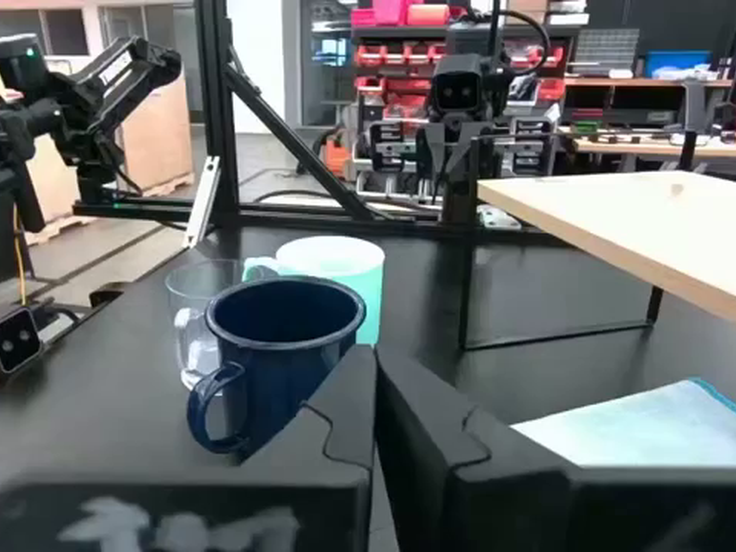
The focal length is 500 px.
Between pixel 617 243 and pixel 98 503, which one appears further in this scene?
pixel 617 243

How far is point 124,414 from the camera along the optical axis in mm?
346

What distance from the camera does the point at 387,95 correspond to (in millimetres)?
2389

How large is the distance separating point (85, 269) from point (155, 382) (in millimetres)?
2570

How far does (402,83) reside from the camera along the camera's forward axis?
235.8cm

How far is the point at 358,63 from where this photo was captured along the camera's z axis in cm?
233.5

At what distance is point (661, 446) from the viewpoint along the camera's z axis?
0.343 metres

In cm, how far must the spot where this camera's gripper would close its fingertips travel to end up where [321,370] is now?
17.6

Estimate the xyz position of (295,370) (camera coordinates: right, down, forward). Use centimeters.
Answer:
(-4.1, 5.2, 27.0)

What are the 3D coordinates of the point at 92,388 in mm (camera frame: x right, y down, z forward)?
(-217, 89, 371)

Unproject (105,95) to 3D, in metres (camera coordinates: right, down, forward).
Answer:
(-0.409, -0.281, 0.733)

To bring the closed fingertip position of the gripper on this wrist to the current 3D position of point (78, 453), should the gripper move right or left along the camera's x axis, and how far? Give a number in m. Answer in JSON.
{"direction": "left", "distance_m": 0.191}

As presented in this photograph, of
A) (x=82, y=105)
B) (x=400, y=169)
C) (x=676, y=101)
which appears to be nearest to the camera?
(x=400, y=169)

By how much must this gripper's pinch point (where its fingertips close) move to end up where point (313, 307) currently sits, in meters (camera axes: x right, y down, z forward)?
(-0.039, 0.003, 0.232)

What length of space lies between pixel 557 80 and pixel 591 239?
6.922 feet

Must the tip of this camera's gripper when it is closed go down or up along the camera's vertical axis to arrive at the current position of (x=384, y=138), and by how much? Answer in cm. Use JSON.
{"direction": "up", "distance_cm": 17.0}

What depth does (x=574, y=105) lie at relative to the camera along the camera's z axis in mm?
3339

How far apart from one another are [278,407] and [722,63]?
4168 mm

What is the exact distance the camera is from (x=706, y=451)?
342mm

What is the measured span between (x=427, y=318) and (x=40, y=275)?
8.725ft

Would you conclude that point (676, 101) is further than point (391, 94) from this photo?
Yes

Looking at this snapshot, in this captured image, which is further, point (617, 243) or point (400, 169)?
point (400, 169)

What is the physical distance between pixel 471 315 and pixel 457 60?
26.6 cm

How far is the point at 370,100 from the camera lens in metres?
2.405

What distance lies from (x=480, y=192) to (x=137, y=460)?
312 mm

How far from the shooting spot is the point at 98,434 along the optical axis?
0.326m

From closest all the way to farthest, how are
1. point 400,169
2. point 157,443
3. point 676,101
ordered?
1. point 157,443
2. point 400,169
3. point 676,101
